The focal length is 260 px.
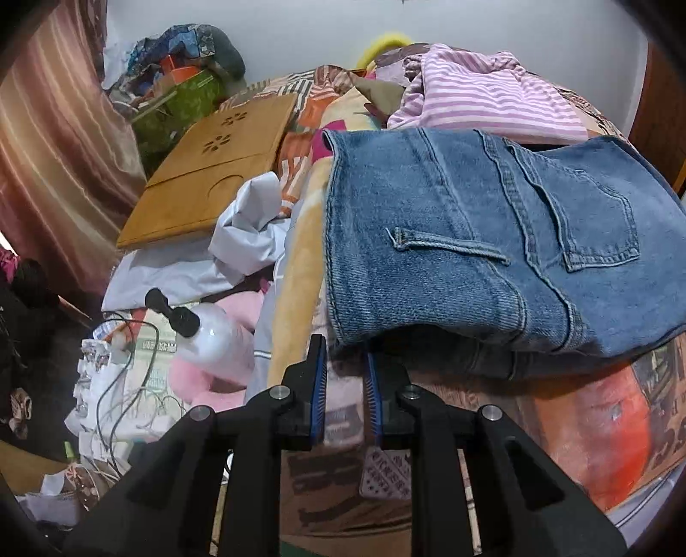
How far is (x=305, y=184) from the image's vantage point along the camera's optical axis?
41.6 centimetres

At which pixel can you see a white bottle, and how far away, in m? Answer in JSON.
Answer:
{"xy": [214, 339], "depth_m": 0.230}

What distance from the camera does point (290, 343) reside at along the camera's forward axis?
14.1cm

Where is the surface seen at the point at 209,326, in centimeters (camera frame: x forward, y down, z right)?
(23.1, 4.9, -13.3)

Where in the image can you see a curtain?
(51, 141)

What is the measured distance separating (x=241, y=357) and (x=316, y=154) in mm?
273

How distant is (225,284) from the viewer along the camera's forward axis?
14.71 inches

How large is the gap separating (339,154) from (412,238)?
0.07 meters

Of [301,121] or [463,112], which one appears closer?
[463,112]

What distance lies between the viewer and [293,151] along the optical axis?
0.48 m

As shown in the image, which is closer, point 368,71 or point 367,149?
point 367,149

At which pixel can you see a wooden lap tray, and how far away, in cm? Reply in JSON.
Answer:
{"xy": [206, 171], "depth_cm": 42.8}

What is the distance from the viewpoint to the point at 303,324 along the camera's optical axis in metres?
0.14

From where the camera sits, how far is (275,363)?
13.9 centimetres

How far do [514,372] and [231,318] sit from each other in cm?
26.1

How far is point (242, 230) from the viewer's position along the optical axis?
30.8 centimetres

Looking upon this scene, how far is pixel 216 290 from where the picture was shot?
375 mm

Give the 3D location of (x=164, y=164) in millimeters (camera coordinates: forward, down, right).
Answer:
(493, -276, -441)

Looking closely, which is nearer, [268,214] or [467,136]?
[467,136]

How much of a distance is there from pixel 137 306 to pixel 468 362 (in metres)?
0.55
